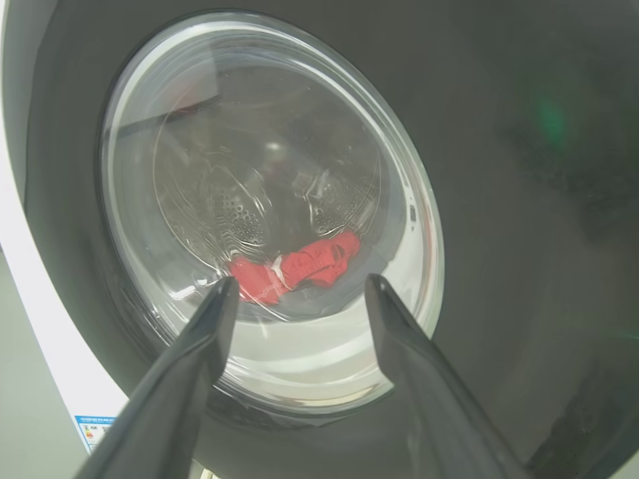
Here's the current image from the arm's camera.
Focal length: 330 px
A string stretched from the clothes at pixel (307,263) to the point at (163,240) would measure nineteen centimetres.
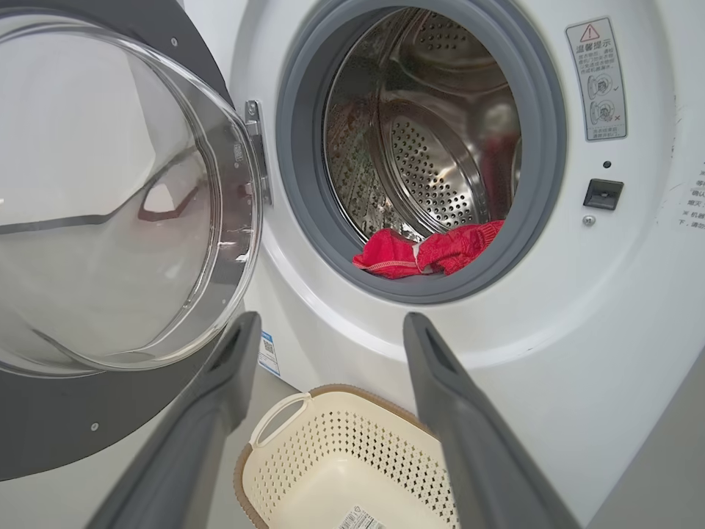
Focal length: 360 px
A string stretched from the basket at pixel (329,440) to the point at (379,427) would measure ten centimetres.
